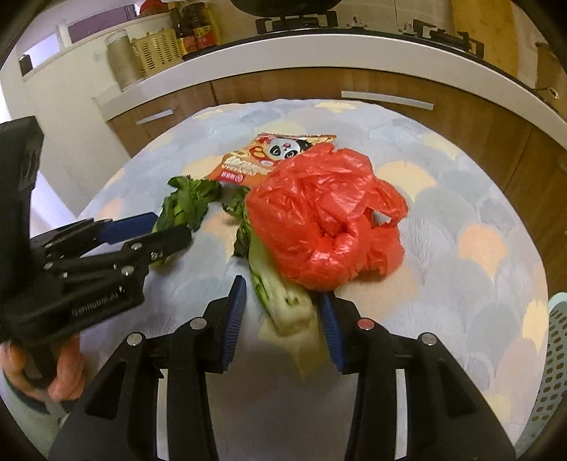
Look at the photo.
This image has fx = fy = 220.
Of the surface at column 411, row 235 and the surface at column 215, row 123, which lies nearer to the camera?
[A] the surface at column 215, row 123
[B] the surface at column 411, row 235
B
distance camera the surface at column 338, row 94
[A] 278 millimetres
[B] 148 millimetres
A
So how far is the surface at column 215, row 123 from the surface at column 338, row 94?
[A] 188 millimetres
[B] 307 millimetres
A
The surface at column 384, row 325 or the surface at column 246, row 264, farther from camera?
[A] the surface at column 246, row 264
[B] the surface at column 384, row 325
A
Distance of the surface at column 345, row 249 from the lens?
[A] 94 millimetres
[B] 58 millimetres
A
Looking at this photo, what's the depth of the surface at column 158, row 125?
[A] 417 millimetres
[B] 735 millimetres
A
